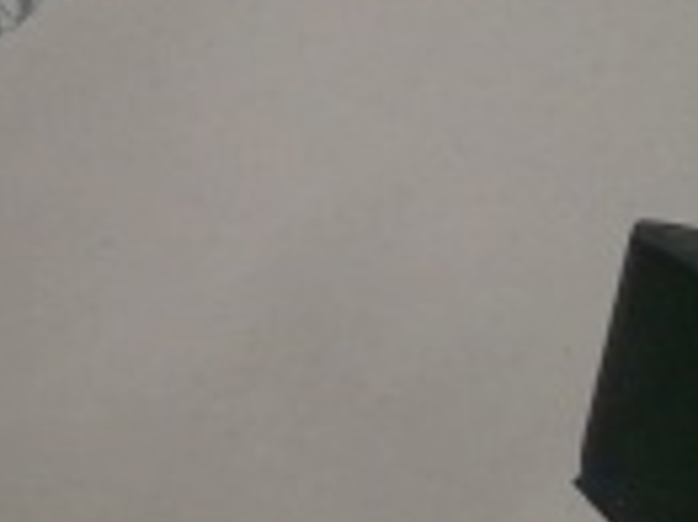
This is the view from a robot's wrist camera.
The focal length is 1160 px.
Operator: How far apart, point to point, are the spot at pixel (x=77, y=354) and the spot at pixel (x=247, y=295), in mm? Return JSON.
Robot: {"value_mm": 27}
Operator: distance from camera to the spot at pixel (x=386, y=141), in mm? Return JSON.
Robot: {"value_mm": 193}
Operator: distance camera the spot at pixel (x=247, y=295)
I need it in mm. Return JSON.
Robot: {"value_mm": 177}
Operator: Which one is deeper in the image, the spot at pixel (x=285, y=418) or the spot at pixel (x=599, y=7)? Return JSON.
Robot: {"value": "spot at pixel (x=599, y=7)"}
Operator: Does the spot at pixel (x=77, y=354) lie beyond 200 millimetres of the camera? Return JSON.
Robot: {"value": false}
